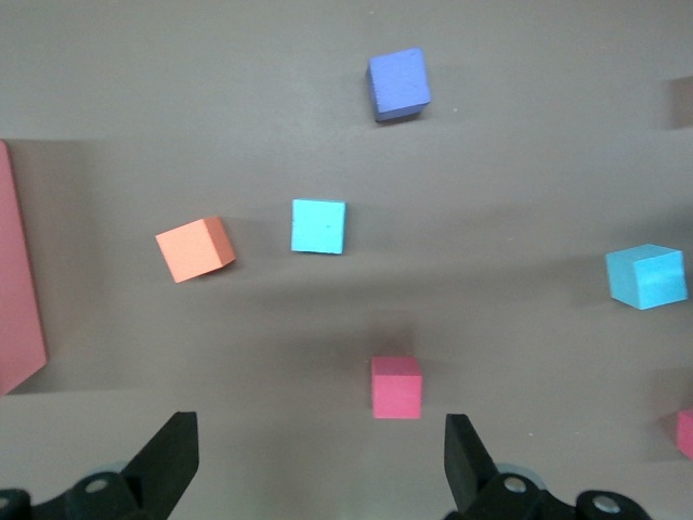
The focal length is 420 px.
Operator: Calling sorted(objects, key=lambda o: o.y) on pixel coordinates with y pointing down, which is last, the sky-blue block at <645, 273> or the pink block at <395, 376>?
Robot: The pink block.
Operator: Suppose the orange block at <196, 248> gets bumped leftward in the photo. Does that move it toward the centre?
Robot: No.
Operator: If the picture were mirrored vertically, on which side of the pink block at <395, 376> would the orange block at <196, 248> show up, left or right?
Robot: Left.
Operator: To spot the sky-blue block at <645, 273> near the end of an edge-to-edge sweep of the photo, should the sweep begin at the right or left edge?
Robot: Left.
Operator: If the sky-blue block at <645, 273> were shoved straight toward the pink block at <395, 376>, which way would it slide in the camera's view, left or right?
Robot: Left.
